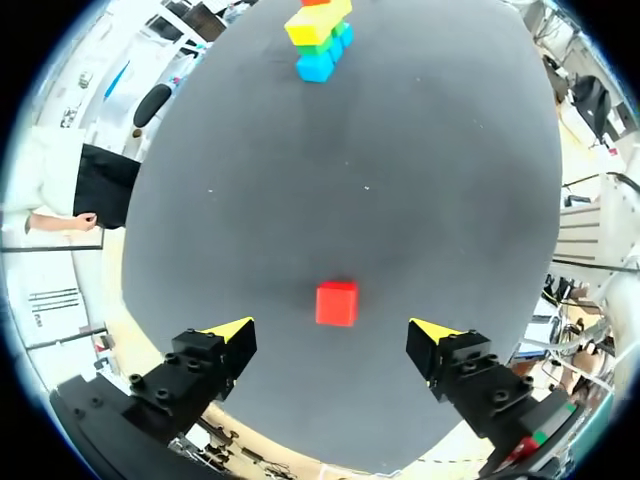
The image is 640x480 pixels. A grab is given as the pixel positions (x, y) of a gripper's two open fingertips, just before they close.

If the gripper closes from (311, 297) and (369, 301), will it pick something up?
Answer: Yes

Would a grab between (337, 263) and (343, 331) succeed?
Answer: Yes

